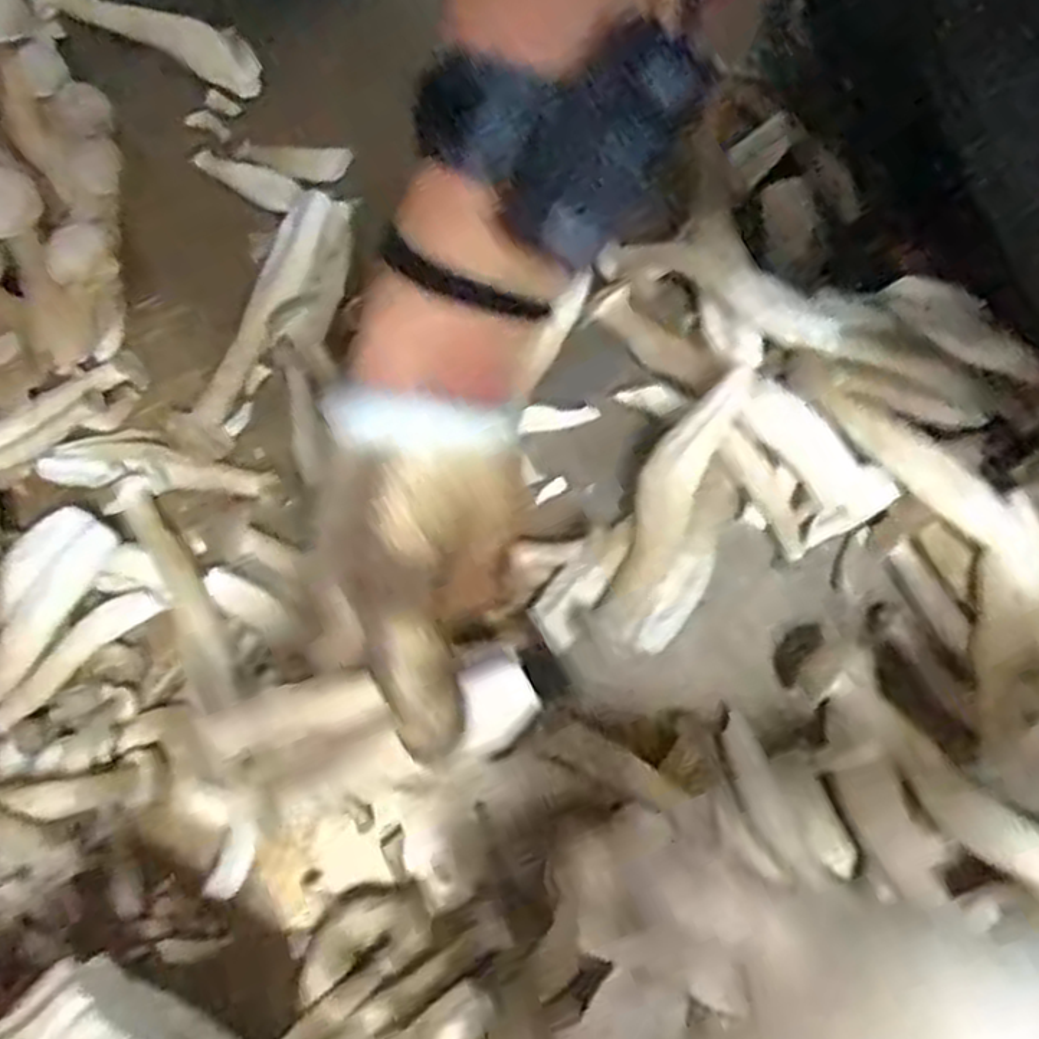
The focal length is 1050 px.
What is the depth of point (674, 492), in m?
0.420
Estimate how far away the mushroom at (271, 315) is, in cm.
45.7
